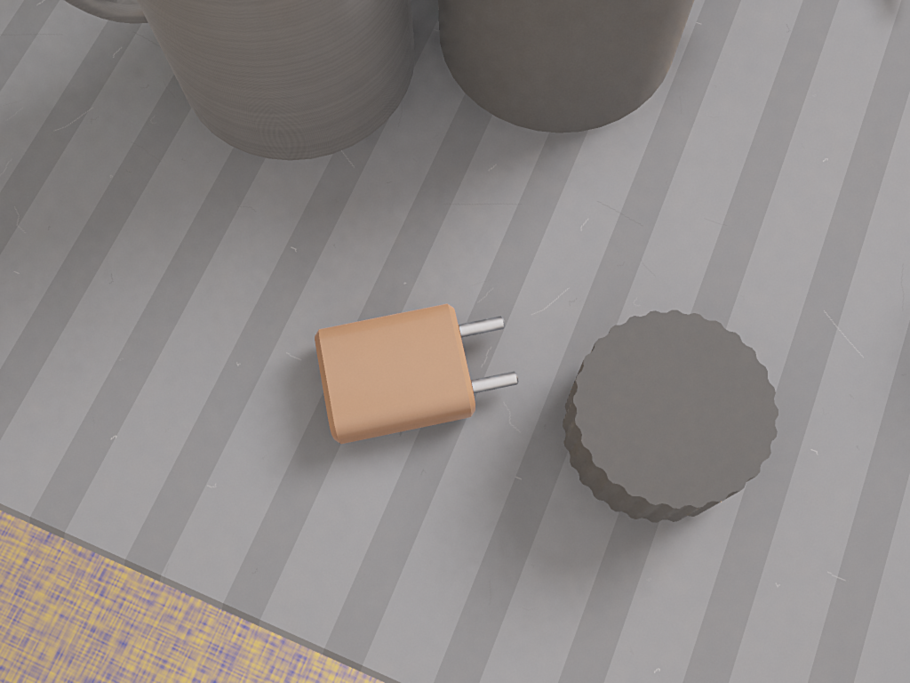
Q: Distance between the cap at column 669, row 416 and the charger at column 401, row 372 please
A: 3.2 inches.
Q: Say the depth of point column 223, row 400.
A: 11.9 inches.
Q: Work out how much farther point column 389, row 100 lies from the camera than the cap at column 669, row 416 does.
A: 2.3 inches.
